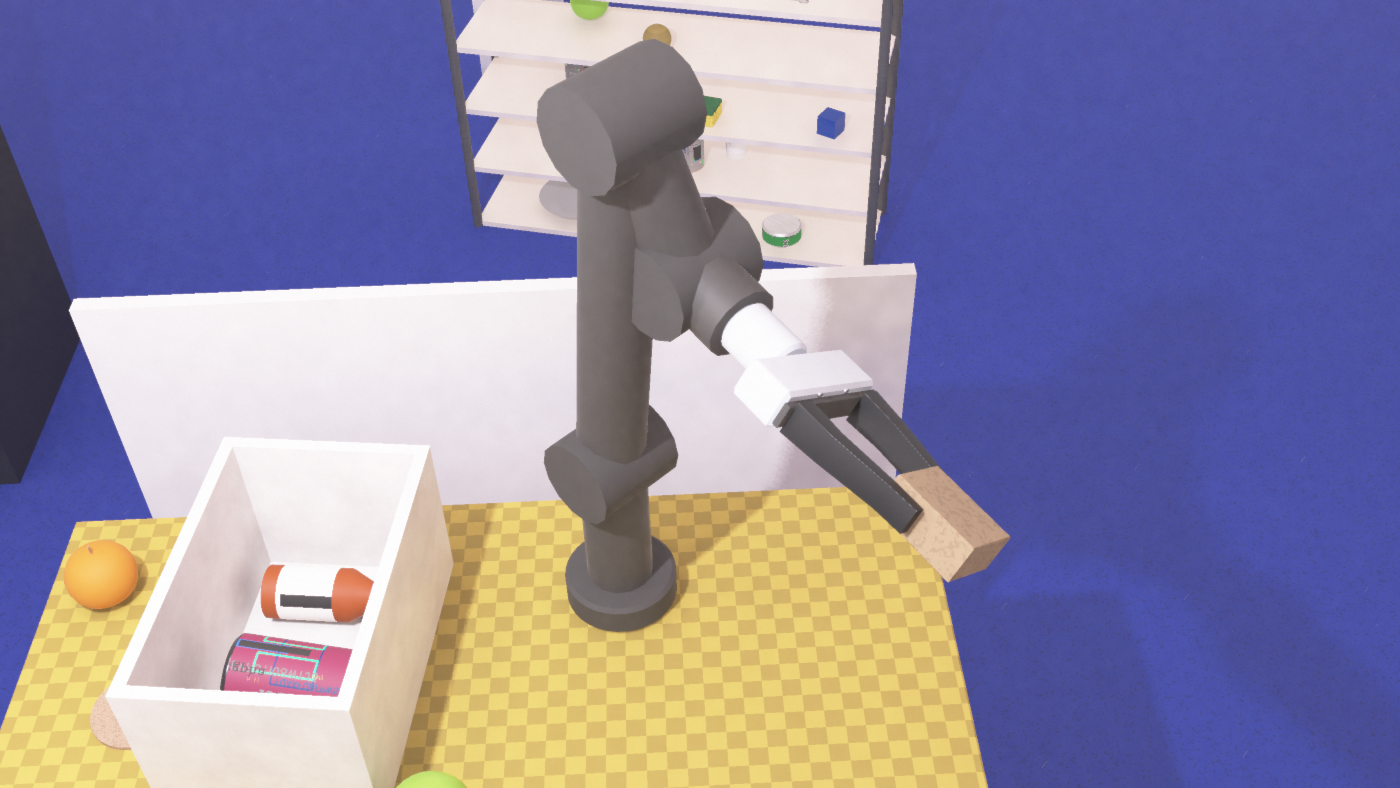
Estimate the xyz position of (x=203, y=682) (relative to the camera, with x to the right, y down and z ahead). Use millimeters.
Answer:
(-456, 265, 1331)

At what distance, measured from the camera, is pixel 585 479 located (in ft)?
4.22

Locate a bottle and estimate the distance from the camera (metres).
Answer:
(314,593), 1.397 metres

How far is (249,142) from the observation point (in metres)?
3.45

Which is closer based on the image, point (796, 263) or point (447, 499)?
point (447, 499)

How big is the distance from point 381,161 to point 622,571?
7.284ft

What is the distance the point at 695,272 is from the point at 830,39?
1.91 meters

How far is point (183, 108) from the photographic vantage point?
3573mm

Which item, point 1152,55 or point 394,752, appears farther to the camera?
point 1152,55

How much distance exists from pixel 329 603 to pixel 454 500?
41.3cm

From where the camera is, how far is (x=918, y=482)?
1014 millimetres

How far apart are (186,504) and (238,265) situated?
1422mm

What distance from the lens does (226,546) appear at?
4.503ft

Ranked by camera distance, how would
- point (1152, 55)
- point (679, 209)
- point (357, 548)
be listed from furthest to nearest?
point (1152, 55), point (357, 548), point (679, 209)

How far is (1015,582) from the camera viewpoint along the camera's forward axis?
2.42 metres

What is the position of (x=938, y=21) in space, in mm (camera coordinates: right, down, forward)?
(629, -983, 3825)

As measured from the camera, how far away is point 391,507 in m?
1.42

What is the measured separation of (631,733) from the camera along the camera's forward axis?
4.372 feet
